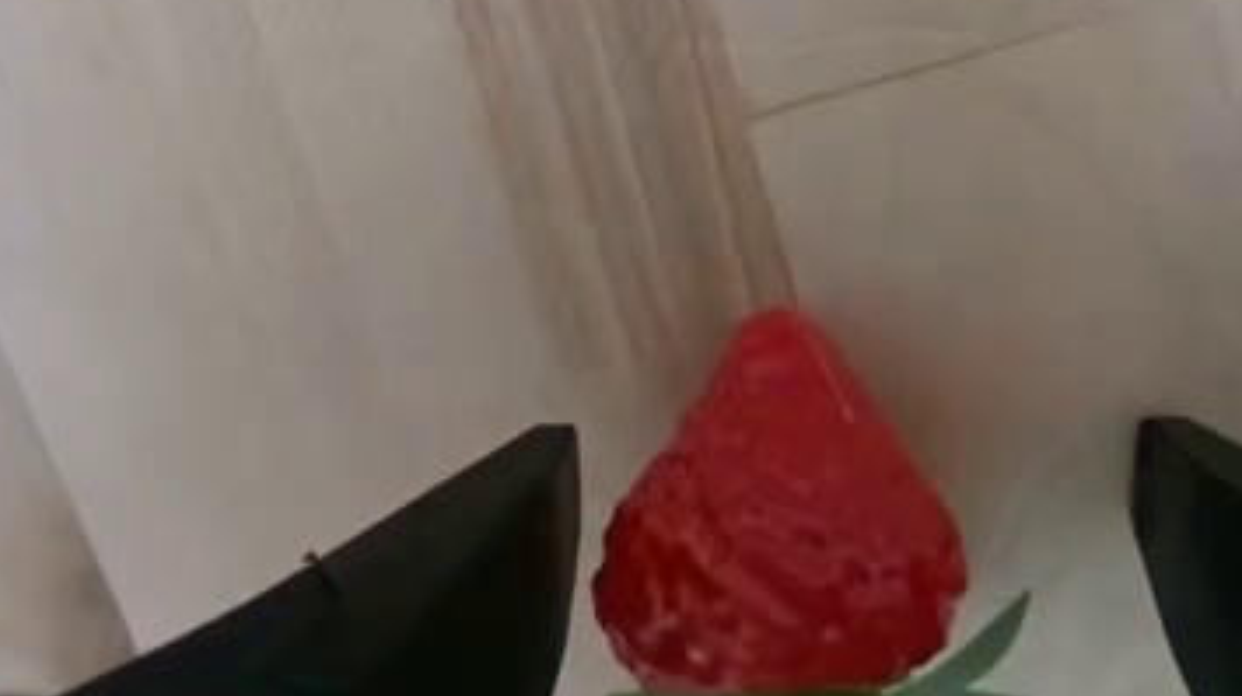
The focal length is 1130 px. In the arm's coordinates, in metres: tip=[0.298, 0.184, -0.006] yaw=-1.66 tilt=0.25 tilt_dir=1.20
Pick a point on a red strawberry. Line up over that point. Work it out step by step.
Red strawberry: at (785, 564)
Going straight down, the gripper lands at: (856, 467)
Offset right in the image ≈ -0.002 m
Offset up in the image ≈ 0.002 m
Image right, in the arm's axes = (cos(yaw), sin(yaw)) = (cos(-1.66), sin(-1.66)) = (-0.089, -0.996)
Image up, in the arm's axes = (-sin(yaw), cos(yaw)) = (0.996, -0.089)
Move = offset right * image right + offset up * image up = -0.002 * (-0.089, -0.996) + 0.002 * (0.996, -0.089) = (0.002, 0.002) m
Goal = tip + move = (0.298, 0.184) + (0.002, 0.002) = (0.300, 0.186) m
Distance to move = sqrt(0.002^2 + 0.002^2) = 0.003 m
Lined up already (within 0.02 m)? 0.003 < 0.02, so yes
